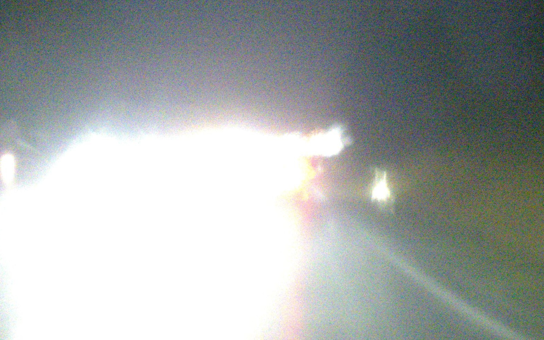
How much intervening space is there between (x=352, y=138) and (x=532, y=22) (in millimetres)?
63619

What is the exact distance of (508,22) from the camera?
45.2 ft

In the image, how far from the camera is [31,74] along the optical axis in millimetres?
36098

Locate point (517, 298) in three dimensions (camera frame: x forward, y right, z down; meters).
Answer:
(12.96, 2.69, 1.40)

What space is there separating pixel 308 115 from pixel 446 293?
63518 millimetres

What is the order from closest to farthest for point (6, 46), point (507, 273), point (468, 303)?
point (468, 303) → point (507, 273) → point (6, 46)

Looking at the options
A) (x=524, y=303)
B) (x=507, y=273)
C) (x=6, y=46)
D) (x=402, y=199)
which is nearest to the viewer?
(x=524, y=303)

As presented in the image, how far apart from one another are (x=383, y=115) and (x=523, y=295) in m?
63.3

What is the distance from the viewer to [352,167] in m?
77.1

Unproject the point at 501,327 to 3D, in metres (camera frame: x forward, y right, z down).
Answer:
(10.75, 2.08, 1.42)

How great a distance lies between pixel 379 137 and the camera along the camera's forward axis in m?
76.8

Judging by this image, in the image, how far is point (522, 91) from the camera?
45.3 feet

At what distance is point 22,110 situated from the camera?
3610cm

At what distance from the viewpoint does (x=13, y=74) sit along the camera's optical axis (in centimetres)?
3603

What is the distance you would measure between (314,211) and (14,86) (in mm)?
10580

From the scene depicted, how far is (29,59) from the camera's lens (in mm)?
36026

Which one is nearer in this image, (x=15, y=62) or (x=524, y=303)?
(x=524, y=303)

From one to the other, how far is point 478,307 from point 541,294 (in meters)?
1.54

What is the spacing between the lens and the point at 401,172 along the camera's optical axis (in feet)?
98.5

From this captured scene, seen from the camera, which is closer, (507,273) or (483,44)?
(483,44)

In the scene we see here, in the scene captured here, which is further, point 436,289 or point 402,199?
point 402,199

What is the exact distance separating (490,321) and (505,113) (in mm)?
3448

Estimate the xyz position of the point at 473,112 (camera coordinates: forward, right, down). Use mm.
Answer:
(13899, 2367, -673)
